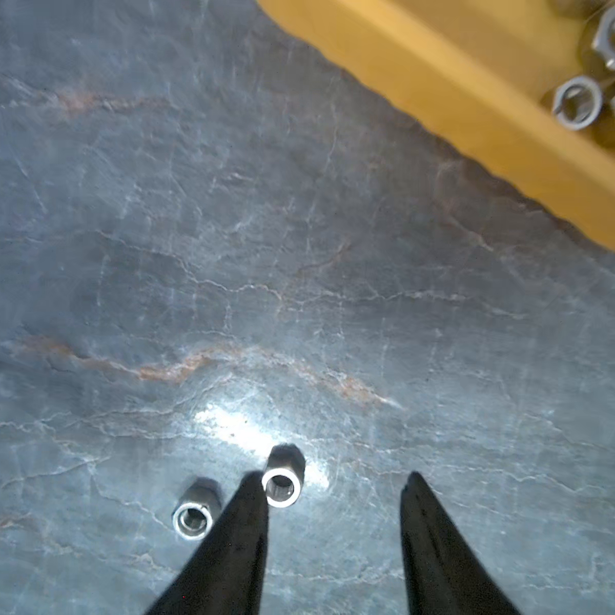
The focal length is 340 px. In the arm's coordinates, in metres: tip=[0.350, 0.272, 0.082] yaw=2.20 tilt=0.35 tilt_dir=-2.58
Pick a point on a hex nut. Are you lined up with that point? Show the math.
Hex nut: pixel (572, 101)
Going straight down, the gripper lands at: (328, 400)
Gap right in the image ~ 0.098 m
Gap up in the image ~ 0.119 m
Image right, in the arm's axes = (cos(yaw), sin(yaw)) = (cos(2.20), sin(2.20)) = (-0.589, 0.808)
Image up, in the arm's axes = (-sin(yaw), cos(yaw)) = (-0.808, -0.589)
Move = gap right * image right + gap up * image up = 0.098 * (-0.589, 0.808) + 0.119 * (-0.808, -0.589) = (-0.154, 0.009) m
Goal = tip + move = (0.350, 0.272) + (-0.154, 0.009) = (0.196, 0.281) m
Distance to move = sqrt((-0.154)**2 + 0.009**2) = 0.154 m
Lined up (within 0.02 m)? 0.154 >= 0.02, so no
